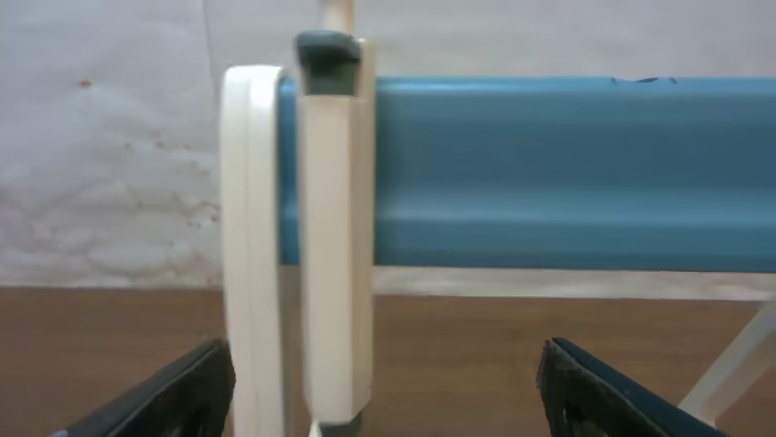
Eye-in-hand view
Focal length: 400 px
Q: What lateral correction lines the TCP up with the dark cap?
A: About 2 centimeters left, I think.
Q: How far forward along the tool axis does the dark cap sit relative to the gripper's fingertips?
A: 5 centimeters forward.
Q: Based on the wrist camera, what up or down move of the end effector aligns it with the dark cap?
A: The dark cap is 6 centimeters up.
